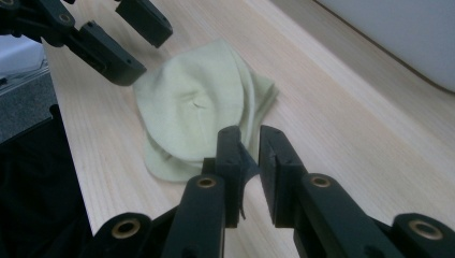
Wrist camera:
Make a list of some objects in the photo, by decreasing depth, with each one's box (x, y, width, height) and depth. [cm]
1. white plastic object: [0, 35, 45, 42]; 113.2 cm
2. black fabric: [0, 105, 92, 153]; 22.9 cm
3. white plastic object: [318, 0, 137, 91]; 14.8 cm

